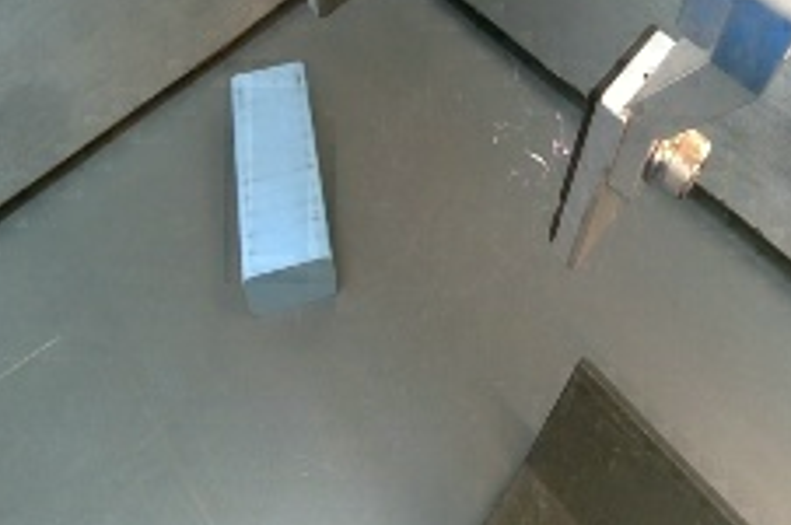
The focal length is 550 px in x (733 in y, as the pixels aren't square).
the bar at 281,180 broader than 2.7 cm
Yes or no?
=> yes
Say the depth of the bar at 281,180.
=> 265 mm
